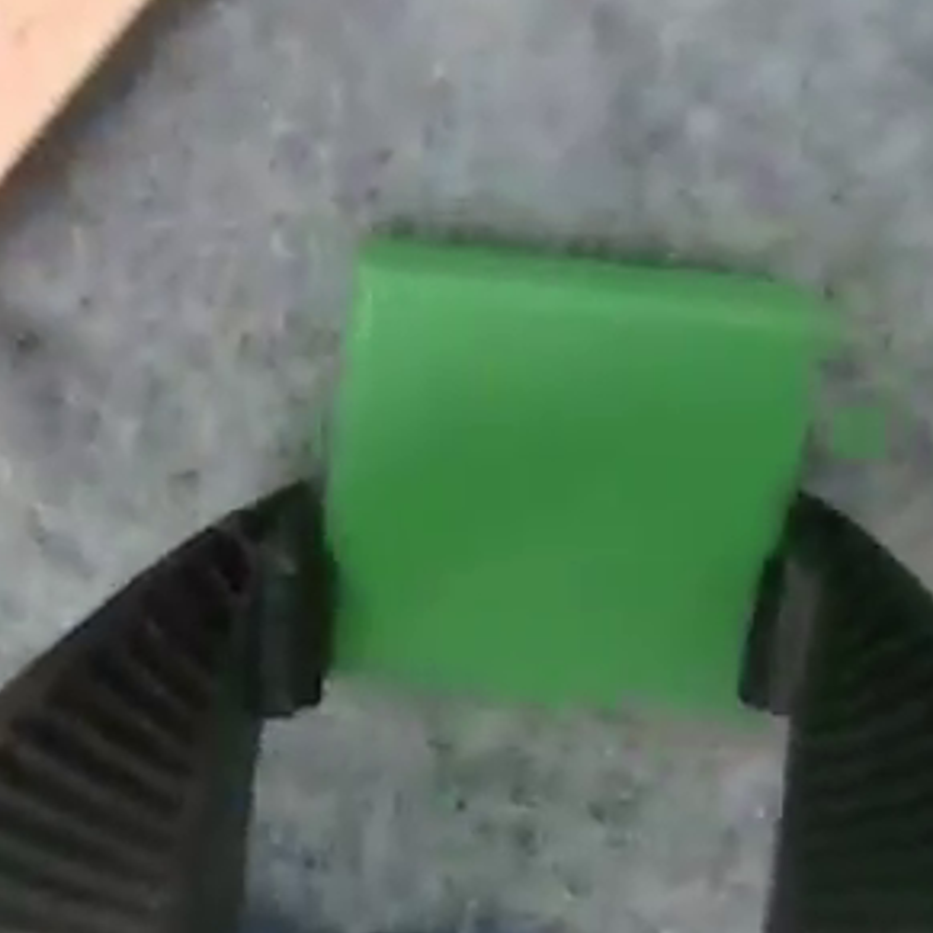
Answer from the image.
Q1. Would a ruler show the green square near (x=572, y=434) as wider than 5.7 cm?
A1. no

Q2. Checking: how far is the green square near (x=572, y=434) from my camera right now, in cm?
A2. 10.5

